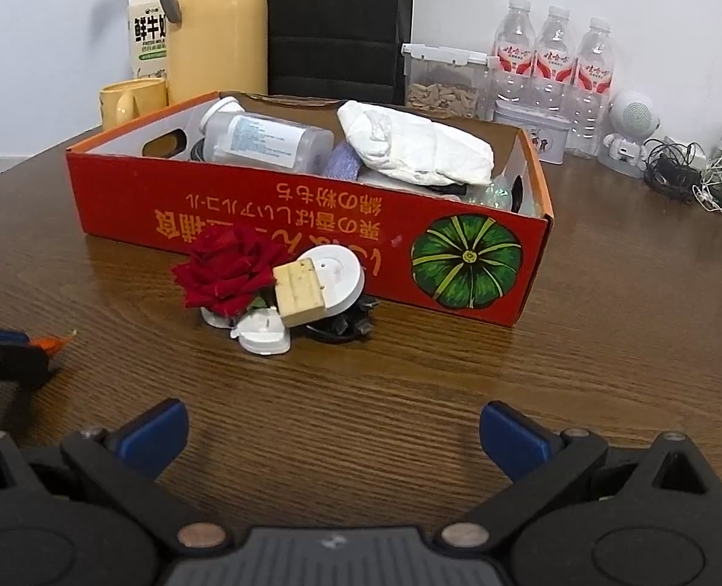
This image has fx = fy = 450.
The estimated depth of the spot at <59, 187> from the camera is 39.2 cm.
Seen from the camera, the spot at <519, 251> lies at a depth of 22.0 cm.
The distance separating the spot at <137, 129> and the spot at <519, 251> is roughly 31.9 cm.
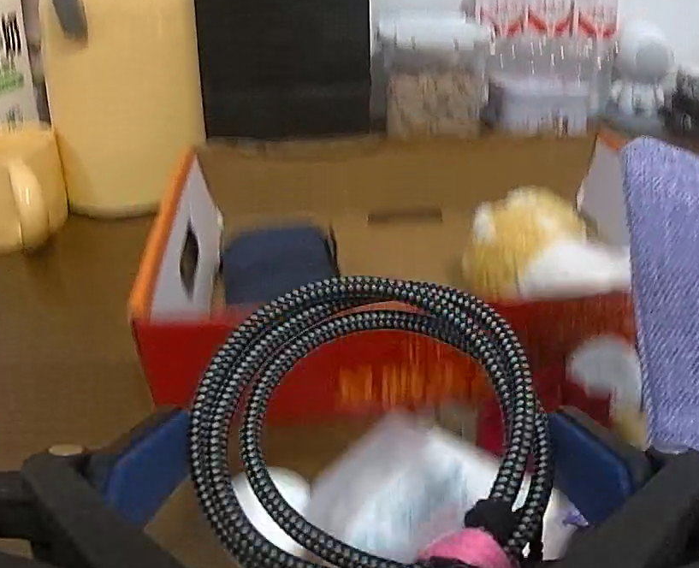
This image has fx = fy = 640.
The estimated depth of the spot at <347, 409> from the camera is 29.9 cm.
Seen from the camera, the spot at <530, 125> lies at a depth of 65.0 cm.
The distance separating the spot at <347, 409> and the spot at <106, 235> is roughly 28.8 cm.
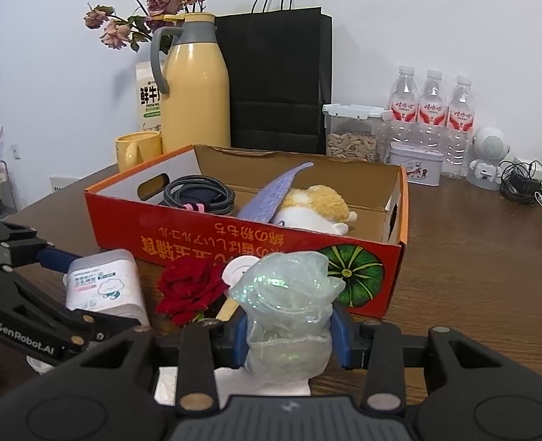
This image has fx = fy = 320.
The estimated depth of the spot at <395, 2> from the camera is 53.2 cm.
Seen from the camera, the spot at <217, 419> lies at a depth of 5.0 cm.
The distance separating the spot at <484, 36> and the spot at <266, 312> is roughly 72.5 cm.
